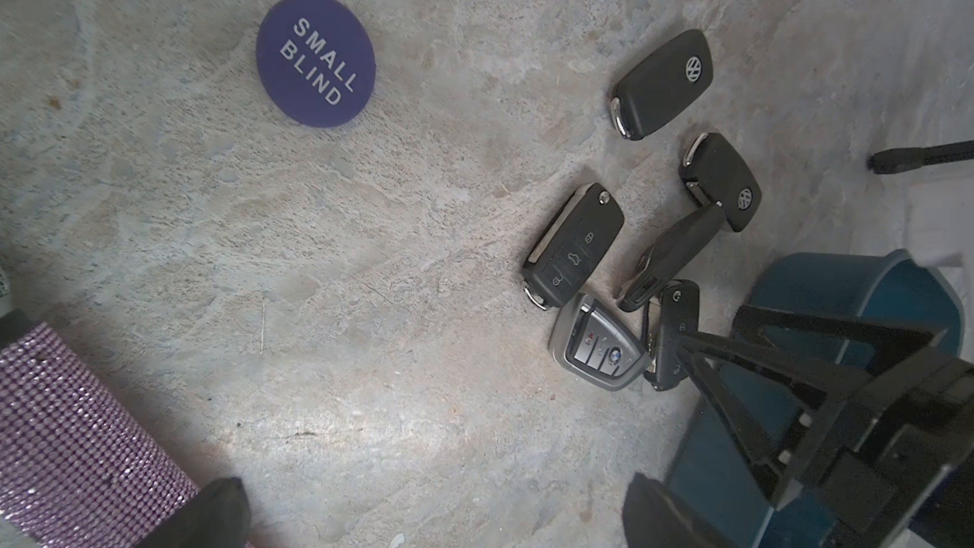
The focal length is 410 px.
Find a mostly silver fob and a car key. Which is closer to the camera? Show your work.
Mostly silver fob: pixel (597, 348), depth: about 23.6 cm
Car key: pixel (577, 238), depth: about 21.4 cm
Comparison: 21.4 < 23.6
Closer: car key
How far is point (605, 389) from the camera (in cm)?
24.6
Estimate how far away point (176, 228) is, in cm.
15.9
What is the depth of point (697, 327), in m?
0.262
